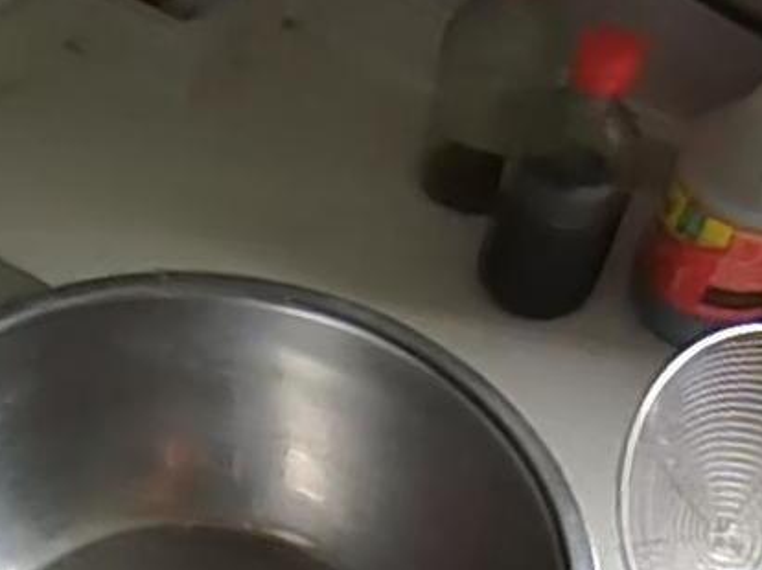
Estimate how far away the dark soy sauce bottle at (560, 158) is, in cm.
72.1
